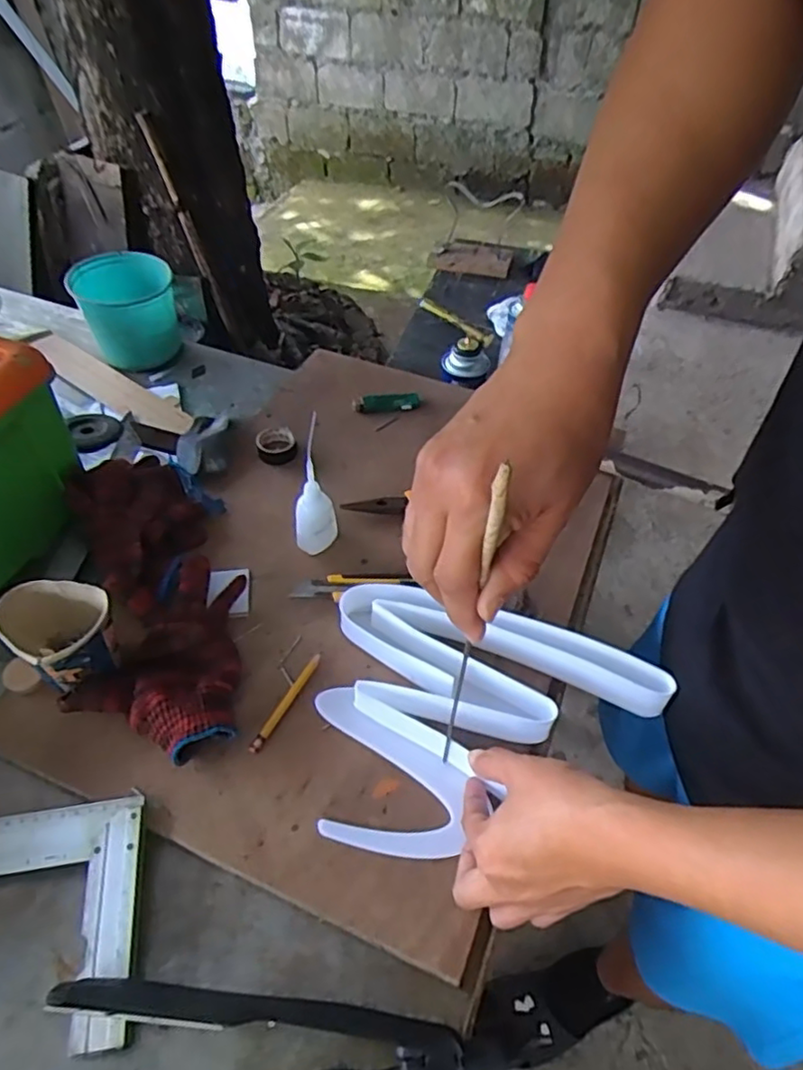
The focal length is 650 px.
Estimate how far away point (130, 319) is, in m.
0.80
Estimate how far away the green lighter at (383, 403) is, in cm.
80.3
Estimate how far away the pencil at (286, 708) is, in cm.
54.2
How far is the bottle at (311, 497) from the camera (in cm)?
61.1
